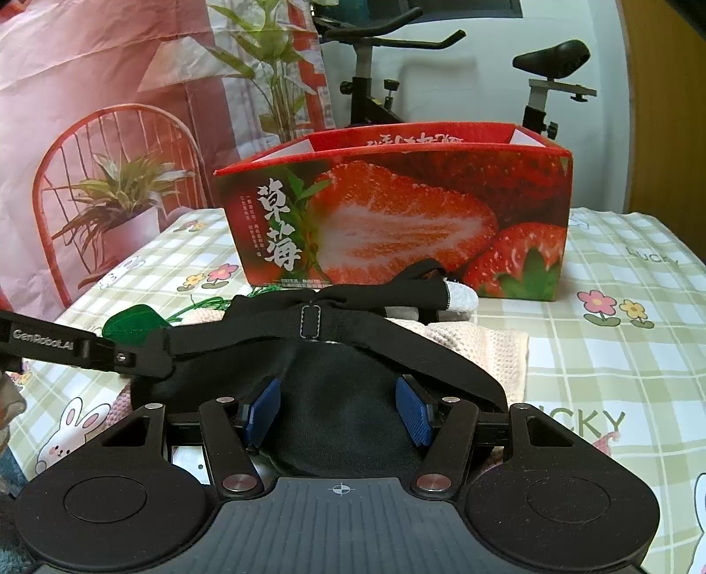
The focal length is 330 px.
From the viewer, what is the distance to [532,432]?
0.238ft

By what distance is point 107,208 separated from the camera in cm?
53.0

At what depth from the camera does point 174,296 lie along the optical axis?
37.0 cm

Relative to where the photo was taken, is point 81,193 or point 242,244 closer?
point 242,244

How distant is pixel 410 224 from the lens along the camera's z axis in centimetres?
24.8

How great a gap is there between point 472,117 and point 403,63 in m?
0.363

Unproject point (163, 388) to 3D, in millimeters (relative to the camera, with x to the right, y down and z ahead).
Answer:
(-110, 50, 183)

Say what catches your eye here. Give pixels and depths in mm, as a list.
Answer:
- checked tablecloth [618, 353]: 178 mm
- exercise bike [550, 84]: 603 mm
- open box [397, 221]: 251 mm
- elastic strap [353, 331]: 170 mm

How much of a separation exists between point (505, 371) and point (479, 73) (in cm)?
124.1

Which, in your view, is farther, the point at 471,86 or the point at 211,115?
the point at 471,86

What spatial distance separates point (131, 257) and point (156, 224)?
0.138 metres

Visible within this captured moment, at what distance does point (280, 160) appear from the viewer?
0.251 metres

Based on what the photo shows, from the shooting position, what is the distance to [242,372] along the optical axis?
0.174 meters

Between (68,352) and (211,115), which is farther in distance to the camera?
(211,115)

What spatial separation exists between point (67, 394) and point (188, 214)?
52.8 centimetres

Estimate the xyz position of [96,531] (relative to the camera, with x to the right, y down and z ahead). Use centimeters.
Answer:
(-4.1, 3.8, 3.4)

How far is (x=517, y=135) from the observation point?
32.4 centimetres

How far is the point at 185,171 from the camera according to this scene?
25.81 inches
